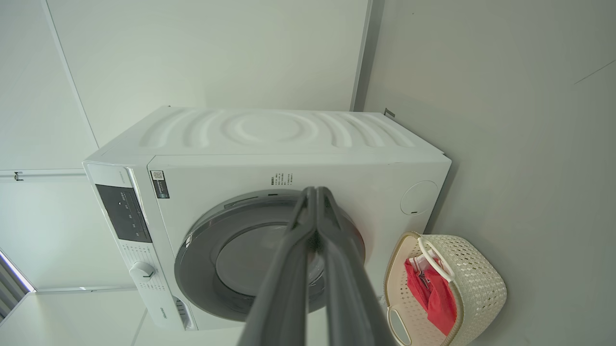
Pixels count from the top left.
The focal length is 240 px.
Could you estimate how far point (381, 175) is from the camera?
From the lens, point (381, 175) is about 470 millimetres away.
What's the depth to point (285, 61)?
From the lens, point (285, 61) is about 964 millimetres away.
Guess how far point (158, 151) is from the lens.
The range from the camera to point (158, 151) is 471 millimetres.
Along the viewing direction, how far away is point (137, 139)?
The camera is separated from point (137, 139) by 518 millimetres.
